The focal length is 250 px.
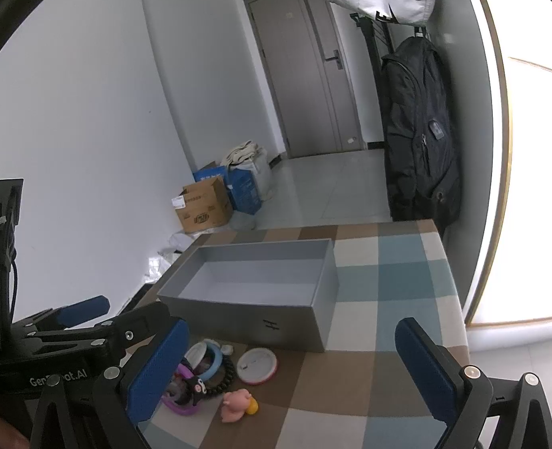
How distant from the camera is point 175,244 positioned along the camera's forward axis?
1.261 m

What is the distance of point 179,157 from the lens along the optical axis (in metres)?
1.363

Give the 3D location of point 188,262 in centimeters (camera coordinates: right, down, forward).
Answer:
(-11.4, 4.7, 30.5)

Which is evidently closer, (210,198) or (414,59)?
(414,59)

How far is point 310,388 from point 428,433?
0.349 feet

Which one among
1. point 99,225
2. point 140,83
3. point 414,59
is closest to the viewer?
point 414,59

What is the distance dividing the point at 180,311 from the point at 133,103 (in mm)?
1260

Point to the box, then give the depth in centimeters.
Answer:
[255, 289], 30.8 centimeters

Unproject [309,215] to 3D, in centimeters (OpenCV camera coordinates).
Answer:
(18.9, -5.0, 140.3)

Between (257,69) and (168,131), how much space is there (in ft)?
5.028

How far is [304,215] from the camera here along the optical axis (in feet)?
4.648

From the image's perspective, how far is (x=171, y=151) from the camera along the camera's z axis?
1.307m

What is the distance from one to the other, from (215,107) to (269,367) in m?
1.886

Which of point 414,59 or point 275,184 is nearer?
point 414,59

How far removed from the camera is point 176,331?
8.8cm

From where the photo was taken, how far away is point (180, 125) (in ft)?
4.565

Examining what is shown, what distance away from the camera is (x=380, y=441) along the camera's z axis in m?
0.110

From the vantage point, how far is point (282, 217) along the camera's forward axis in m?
1.477
